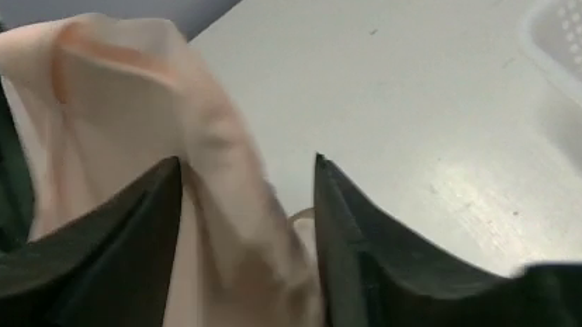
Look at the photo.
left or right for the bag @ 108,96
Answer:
left
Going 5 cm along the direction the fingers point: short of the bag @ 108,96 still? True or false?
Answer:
false
